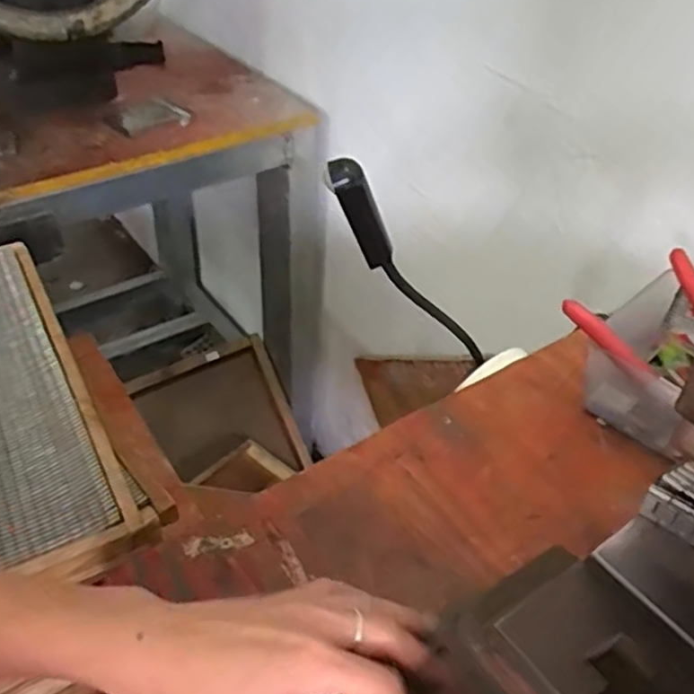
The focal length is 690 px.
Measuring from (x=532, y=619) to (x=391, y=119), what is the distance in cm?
72.4

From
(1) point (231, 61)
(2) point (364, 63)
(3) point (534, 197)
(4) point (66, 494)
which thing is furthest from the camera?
(1) point (231, 61)

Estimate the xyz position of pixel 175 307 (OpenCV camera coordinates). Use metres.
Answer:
(-0.407, -0.094, 1.624)

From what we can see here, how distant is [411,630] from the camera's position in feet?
1.171

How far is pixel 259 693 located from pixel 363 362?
2.573 feet

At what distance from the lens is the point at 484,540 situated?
433 mm

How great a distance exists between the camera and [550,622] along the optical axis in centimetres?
28.5

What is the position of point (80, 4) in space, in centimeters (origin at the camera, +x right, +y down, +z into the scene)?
(-34.1, -43.8, 86.7)

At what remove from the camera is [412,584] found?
0.410 meters

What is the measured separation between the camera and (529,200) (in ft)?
2.389

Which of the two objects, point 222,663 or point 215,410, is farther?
point 215,410

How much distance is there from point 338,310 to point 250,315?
454mm

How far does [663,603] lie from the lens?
0.289m

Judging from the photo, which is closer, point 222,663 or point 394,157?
point 222,663

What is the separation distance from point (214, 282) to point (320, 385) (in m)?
0.407

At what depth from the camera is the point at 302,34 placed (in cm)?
97.6

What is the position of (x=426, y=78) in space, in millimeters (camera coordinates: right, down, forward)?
(92, -316, 820)

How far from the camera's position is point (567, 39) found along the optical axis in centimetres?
63.3

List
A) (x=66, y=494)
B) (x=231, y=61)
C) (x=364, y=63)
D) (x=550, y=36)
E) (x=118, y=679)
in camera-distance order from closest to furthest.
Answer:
(x=118, y=679), (x=66, y=494), (x=550, y=36), (x=364, y=63), (x=231, y=61)

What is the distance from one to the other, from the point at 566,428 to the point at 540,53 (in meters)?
0.360

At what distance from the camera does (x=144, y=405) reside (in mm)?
1203

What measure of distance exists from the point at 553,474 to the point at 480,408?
6.8 centimetres

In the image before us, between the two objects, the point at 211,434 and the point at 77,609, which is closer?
the point at 77,609
